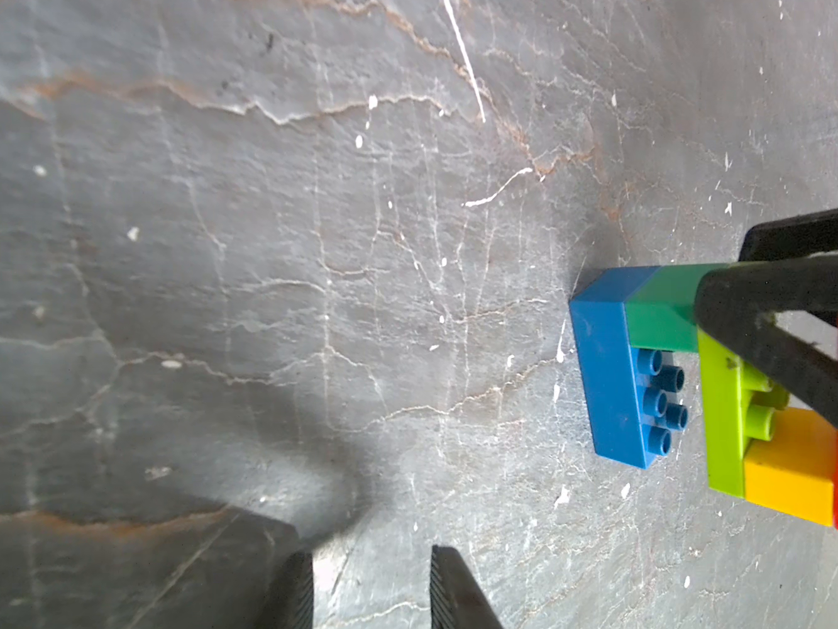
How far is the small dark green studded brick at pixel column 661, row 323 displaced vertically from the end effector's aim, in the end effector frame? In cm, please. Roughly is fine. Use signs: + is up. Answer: 3
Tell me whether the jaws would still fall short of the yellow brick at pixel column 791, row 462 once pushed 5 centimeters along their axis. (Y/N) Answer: N
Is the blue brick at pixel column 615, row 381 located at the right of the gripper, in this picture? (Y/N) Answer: Y
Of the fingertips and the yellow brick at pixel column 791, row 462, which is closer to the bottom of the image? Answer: the fingertips
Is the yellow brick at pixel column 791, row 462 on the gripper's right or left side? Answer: right
